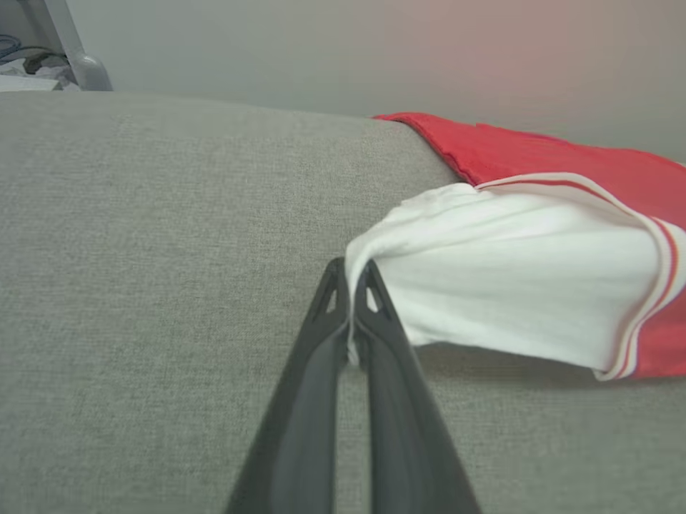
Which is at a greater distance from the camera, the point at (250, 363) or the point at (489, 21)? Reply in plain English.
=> The point at (489, 21), it's more distant.
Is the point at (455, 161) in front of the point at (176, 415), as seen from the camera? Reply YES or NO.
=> NO
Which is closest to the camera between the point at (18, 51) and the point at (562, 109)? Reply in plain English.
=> The point at (562, 109), I think.
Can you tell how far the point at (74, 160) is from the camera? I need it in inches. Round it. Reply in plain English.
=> The camera is 8 inches from the point at (74, 160).
